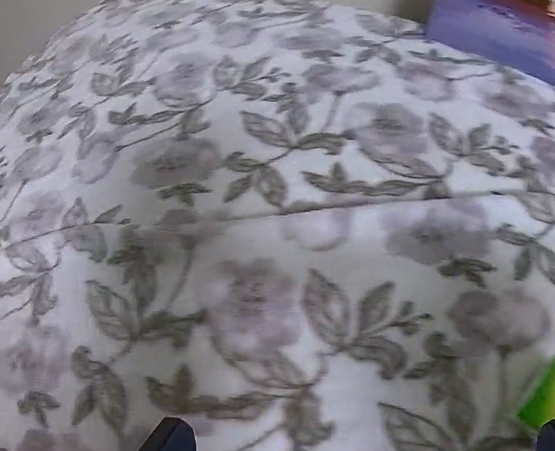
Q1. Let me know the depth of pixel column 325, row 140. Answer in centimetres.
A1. About 32.9 centimetres.

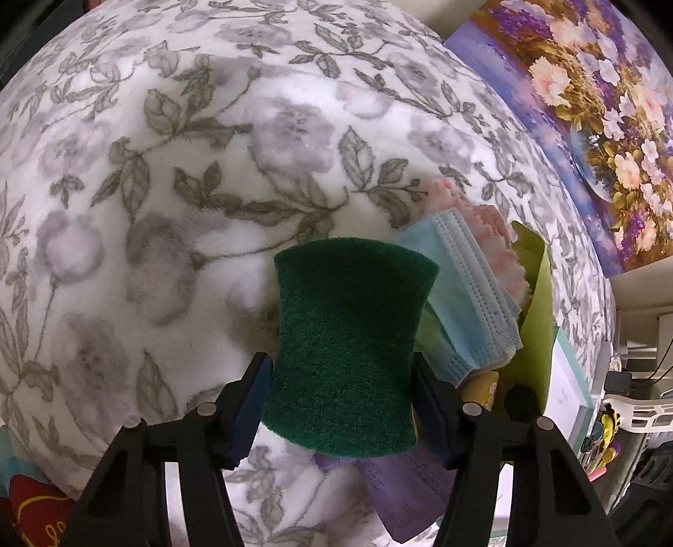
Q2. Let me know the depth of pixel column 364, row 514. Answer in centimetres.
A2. About 13.3 centimetres.

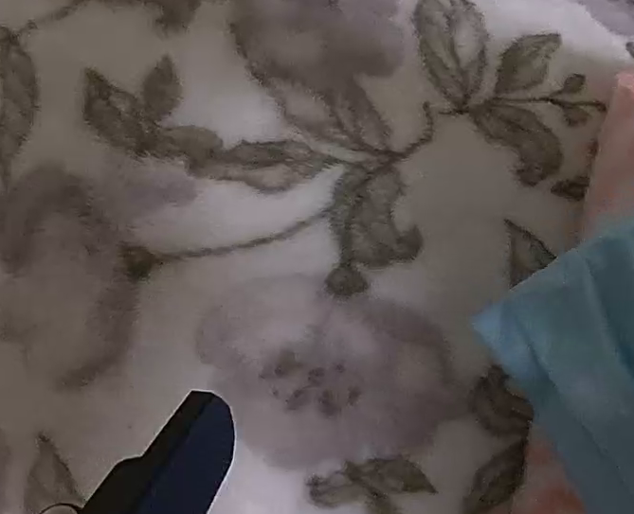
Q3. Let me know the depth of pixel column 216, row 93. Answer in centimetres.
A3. About 16.8 centimetres.

